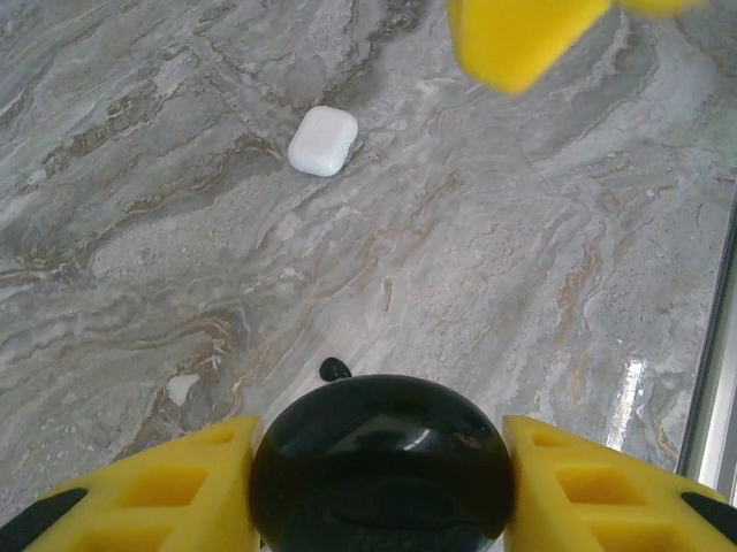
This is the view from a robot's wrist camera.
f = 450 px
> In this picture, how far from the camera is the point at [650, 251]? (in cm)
31.0 cm
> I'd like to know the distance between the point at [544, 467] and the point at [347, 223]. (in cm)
28.0 cm
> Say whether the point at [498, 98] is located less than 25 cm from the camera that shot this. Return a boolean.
false
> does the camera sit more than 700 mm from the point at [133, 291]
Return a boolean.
false
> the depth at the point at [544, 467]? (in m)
0.068 m
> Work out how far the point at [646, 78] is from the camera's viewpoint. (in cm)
37.2 cm
